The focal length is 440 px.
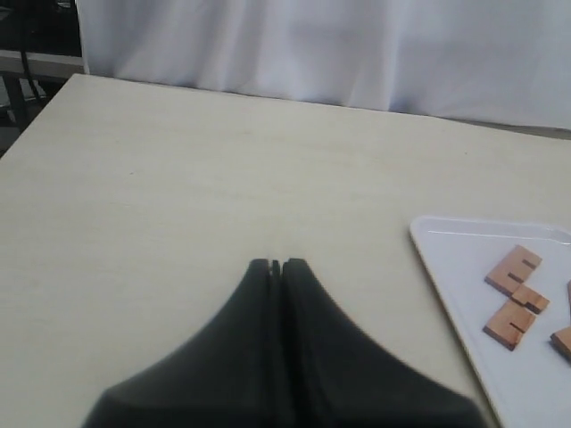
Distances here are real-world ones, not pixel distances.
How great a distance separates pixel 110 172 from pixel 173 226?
0.366 feet

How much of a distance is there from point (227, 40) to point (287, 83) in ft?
0.359

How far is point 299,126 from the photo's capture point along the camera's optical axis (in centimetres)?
61.5

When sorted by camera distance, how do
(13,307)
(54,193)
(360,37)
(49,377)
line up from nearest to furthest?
(49,377)
(13,307)
(54,193)
(360,37)

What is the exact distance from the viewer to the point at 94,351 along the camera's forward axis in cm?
28.9

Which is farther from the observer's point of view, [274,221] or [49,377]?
[274,221]

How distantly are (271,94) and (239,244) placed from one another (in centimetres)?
35.8

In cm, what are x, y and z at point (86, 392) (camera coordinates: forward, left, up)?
(26.6, 11.8, -11.9)

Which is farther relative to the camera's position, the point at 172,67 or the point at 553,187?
the point at 172,67

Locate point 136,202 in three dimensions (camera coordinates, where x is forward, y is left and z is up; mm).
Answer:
(423, 141, -8)

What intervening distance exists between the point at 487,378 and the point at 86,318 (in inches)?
11.14

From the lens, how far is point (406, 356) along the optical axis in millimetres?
320

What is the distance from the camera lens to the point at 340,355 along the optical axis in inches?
2.76

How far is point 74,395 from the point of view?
26.4cm

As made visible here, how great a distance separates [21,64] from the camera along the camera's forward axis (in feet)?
2.188

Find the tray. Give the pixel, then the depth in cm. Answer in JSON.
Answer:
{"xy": [459, 268], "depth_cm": 40.9}

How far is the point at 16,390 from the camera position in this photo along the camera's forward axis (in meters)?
0.262

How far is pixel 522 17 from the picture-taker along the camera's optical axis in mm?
613
